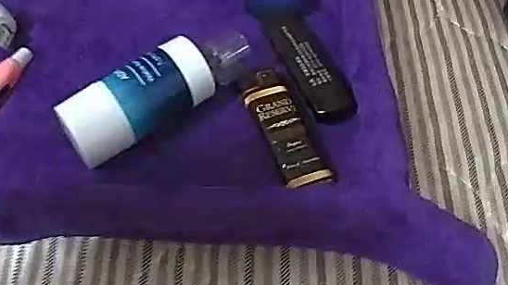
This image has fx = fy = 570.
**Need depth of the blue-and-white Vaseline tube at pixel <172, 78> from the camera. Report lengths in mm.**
The blue-and-white Vaseline tube at pixel <172, 78> sits about 274 mm away.

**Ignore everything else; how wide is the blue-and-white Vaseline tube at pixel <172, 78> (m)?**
Maybe 0.04 m.

